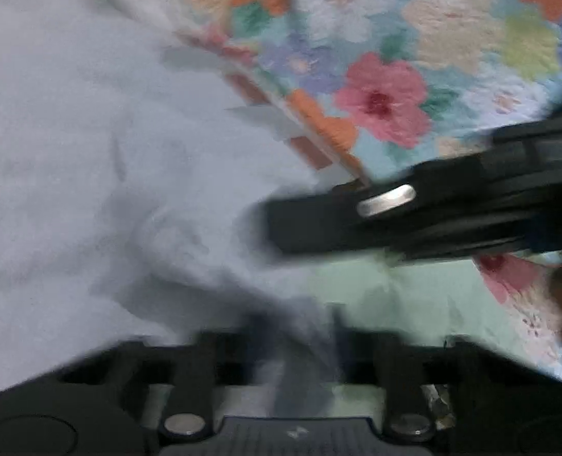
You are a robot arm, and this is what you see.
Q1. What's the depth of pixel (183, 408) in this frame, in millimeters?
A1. I'd say 66 mm.

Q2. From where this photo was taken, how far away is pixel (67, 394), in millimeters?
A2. 63 mm or so.

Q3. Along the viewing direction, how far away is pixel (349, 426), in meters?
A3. 0.060 m.

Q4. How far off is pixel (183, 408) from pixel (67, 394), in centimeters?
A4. They're about 2.4 cm apart.

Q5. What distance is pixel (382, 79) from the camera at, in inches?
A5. Pixel (382, 79) sits about 21.4 in away.

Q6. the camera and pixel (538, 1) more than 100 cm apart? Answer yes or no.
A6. no

